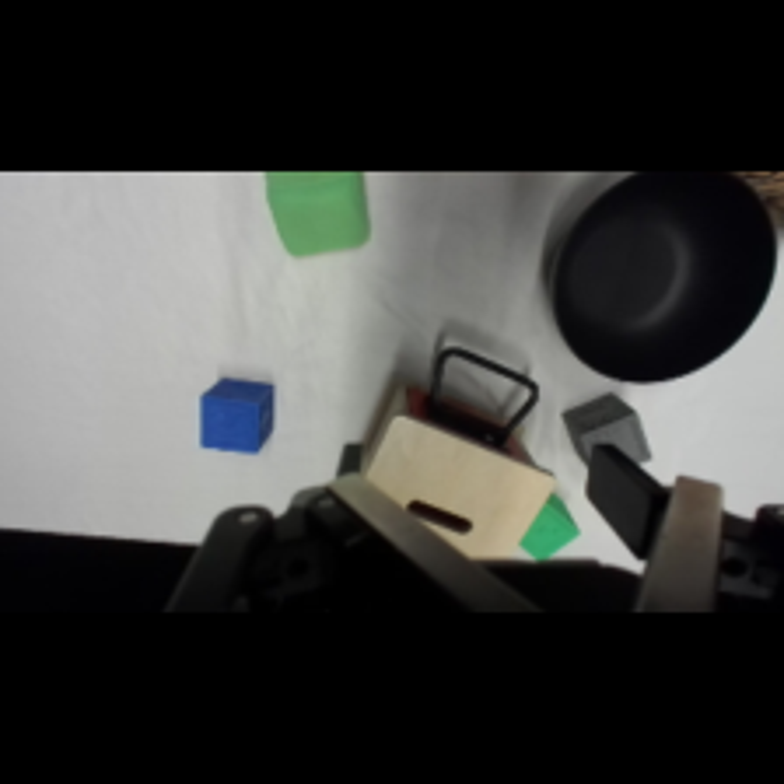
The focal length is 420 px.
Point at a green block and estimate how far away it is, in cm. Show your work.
Location: (313, 215)
Endpoints: (274, 213), (365, 213)
Span in the image = 365 − 274 = 91 px
Physical span ≈ 7.7 cm
Depth = focal length × physical span ÷ span in the image = 420 × 7.7 ÷ 91 = 35.5 cm
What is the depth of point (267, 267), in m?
0.414
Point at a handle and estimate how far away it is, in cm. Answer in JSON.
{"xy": [439, 411], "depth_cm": 40.2}
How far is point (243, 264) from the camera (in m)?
0.413
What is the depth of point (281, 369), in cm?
45.1
